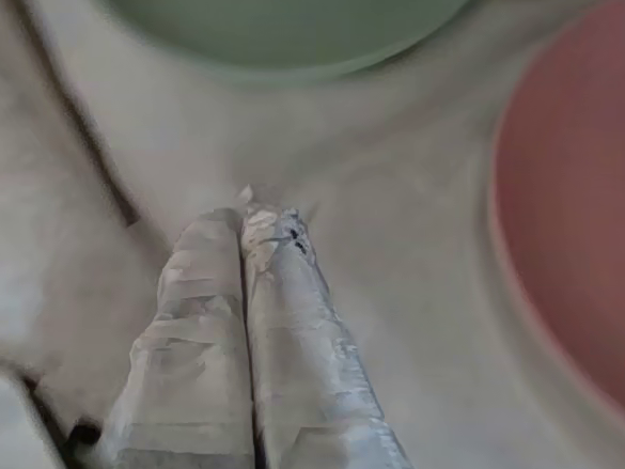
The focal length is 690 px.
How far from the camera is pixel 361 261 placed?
291 millimetres

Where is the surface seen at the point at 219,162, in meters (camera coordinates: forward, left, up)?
(0.305, 0.042, 0.032)

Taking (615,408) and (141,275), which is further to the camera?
(141,275)

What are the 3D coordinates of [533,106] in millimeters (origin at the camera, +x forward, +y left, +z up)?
(271, -78, 46)

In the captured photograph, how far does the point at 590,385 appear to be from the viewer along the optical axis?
0.241 meters

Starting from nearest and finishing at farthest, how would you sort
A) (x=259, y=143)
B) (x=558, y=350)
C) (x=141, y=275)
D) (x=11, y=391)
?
1. (x=558, y=350)
2. (x=259, y=143)
3. (x=11, y=391)
4. (x=141, y=275)

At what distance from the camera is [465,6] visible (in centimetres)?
31.0

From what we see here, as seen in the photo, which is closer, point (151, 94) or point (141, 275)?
point (151, 94)

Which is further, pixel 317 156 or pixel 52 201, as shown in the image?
pixel 52 201

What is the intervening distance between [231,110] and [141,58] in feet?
0.184

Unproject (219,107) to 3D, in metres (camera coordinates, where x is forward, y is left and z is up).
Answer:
(0.308, 0.042, 0.057)

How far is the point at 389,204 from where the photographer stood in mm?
293

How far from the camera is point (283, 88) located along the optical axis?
309 mm

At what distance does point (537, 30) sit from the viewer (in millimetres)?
301

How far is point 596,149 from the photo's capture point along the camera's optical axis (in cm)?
27.7

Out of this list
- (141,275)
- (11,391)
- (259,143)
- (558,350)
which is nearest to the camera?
(558,350)

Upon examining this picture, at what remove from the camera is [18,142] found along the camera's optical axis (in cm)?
88.2

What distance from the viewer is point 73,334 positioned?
766 millimetres

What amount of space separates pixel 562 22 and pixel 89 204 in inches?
25.76

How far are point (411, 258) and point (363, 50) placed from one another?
0.090 m

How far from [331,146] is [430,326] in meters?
0.086

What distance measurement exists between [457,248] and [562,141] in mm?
53

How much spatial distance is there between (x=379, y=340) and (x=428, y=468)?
53mm
